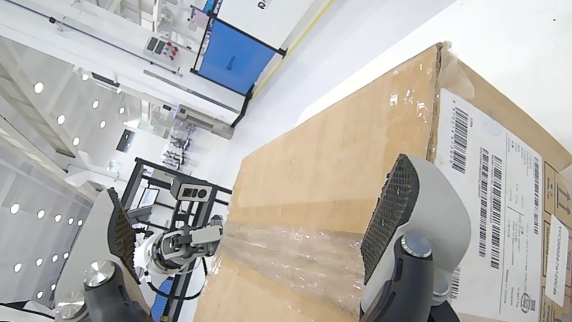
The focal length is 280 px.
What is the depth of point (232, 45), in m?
3.971
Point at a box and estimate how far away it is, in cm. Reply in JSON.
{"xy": [283, 283], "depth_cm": 20.4}
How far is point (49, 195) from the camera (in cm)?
537.7
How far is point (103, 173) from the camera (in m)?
5.387
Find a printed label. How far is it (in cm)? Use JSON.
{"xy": [491, 168], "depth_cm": 14.2}
